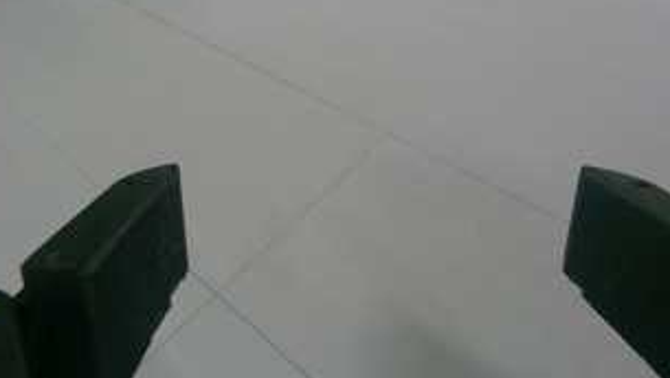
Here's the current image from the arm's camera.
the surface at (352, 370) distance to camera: 0.138 m
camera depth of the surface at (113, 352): 0.069 m
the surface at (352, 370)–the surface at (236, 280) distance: 0.049 m
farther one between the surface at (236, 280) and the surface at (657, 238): The surface at (236, 280)
